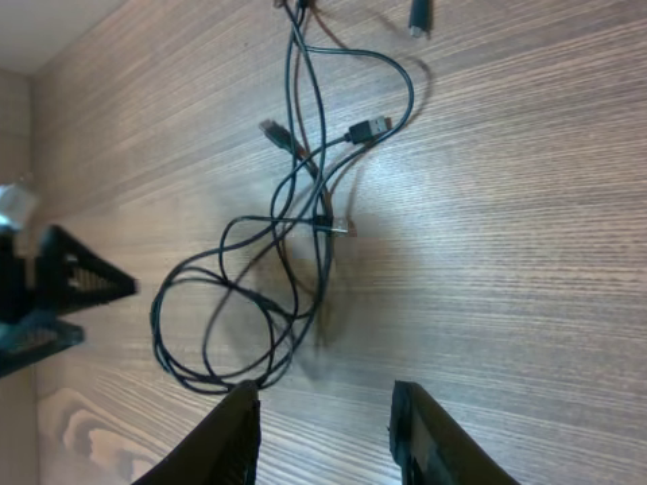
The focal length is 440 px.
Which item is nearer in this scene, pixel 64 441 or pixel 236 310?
pixel 236 310

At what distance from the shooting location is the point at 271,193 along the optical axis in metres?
0.416

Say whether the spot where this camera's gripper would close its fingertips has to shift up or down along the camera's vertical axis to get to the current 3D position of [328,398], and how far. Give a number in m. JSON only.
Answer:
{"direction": "down", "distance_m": 0.099}

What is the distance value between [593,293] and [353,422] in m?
0.209

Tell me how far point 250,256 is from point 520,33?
0.296 metres

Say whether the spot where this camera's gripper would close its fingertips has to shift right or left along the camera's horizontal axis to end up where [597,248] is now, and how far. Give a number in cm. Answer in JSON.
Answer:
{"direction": "right", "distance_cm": 15.9}

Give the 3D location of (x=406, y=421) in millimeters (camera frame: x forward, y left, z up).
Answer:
(84, -16, -35)

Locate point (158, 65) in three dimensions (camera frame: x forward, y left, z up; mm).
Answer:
(538, 203, 218)

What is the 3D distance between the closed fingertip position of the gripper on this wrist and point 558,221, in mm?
226

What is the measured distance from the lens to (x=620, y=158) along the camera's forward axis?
0.244m

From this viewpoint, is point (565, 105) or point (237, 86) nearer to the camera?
point (565, 105)

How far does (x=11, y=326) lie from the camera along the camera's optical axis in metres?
0.290

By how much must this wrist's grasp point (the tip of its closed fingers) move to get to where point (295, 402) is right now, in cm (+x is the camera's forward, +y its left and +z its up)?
(30.4, 2.7, -11.1)

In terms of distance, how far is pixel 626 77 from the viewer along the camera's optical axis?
0.241m

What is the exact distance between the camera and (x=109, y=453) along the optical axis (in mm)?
622

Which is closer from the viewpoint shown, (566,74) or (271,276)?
(566,74)

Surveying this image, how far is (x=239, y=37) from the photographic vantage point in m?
0.443

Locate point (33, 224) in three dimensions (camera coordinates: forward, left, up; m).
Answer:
(0.795, 0.527, 0.033)

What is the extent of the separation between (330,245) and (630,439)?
23.9cm

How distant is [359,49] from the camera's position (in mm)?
353

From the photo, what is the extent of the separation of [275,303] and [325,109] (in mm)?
183

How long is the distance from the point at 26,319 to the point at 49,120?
0.590 meters

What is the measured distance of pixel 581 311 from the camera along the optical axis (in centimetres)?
25.6

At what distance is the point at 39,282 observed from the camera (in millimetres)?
291

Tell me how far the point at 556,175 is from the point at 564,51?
0.075 meters

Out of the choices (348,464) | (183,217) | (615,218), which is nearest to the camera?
(615,218)

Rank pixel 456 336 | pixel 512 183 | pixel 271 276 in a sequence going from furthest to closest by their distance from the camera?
pixel 271 276 > pixel 456 336 > pixel 512 183
